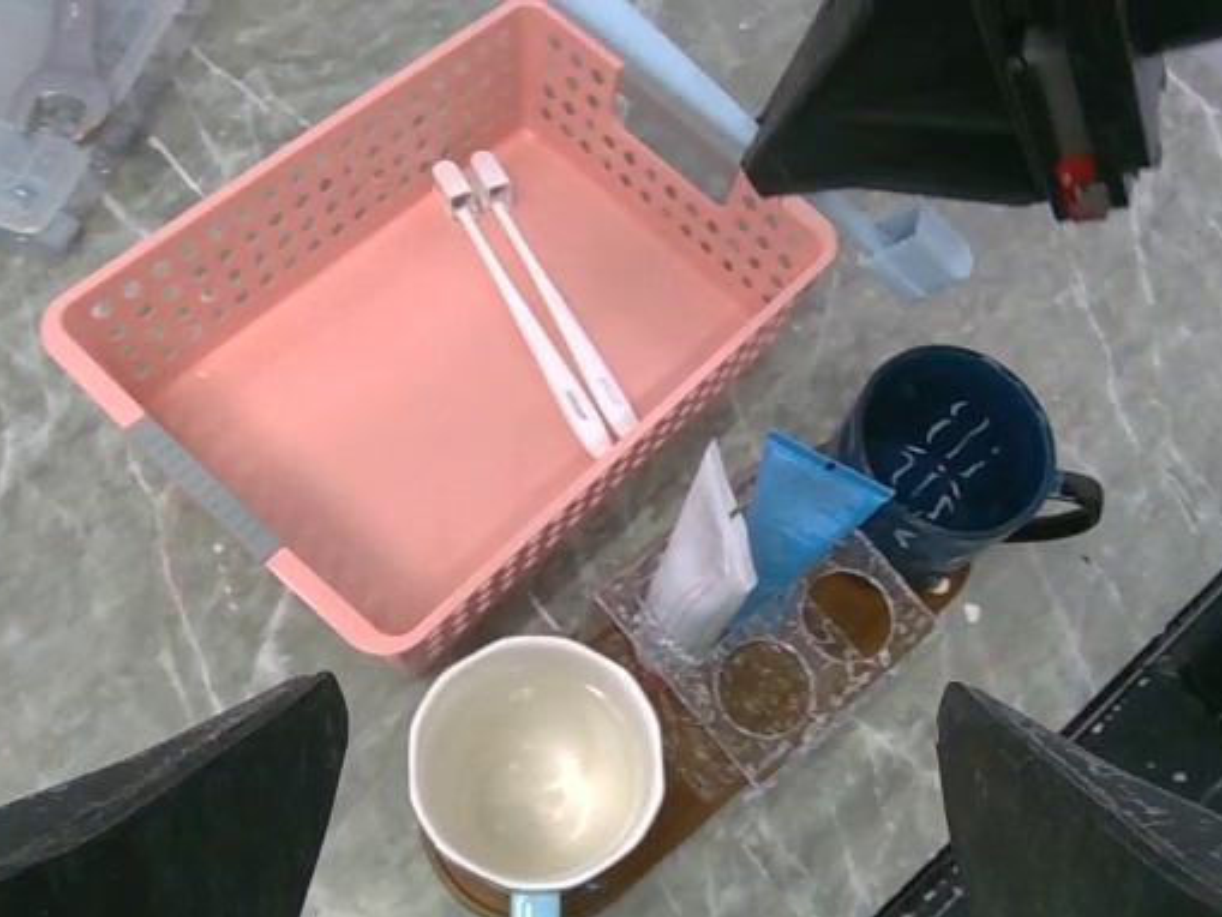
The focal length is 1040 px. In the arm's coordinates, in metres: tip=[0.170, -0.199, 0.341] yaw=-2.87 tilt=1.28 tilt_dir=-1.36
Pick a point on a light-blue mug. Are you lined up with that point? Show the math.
Light-blue mug: at (536, 786)
Where the gripper would land if lowered straight down: (540, 867)
Offset right in the image ≈ 0.000 m
Offset up in the image ≈ 0.034 m
Image right, in the arm's axes = (cos(yaw), sin(yaw)) = (cos(-2.87), sin(-2.87)) = (-0.963, -0.268)
Image up, in the arm's axes = (-sin(yaw), cos(yaw)) = (0.268, -0.963)
Move = offset right · image right + offset up · image up = 0.000 · (-0.963, -0.268) + 0.034 · (0.268, -0.963) = (0.009, -0.033) m
New position = tip + move = (0.170, -0.199) + (0.009, -0.033) = (0.179, -0.232) m
Distance to move = √(0.009² + (-0.033)²) = 0.034 m
Lined up (within 0.02 m)? 0.034 ≥ 0.02, so no
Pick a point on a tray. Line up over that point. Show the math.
Tray: at (289, 337)
Where the gripper would land if lowered straight down: (540, 867)
Offset right in the image ≈ -0.133 m
Offset up in the image ≈ 0.267 m
Image right, in the arm's axes = (cos(yaw), sin(yaw)) = (cos(-2.87), sin(-2.87)) = (-0.963, -0.268)
Image up, in the arm's axes = (-sin(yaw), cos(yaw)) = (0.268, -0.963)
Move = offset right · image right + offset up · image up = -0.133 · (-0.963, -0.268) + 0.267 · (0.268, -0.963) = (0.200, -0.221) m
New position = tip + move = (0.170, -0.199) + (0.200, -0.221) = (0.370, -0.420) m
Distance to move = √(0.200² + (-0.221)²) = 0.298 m
Lined up already (within 0.02 m)? 0.298 ≥ 0.02, so no
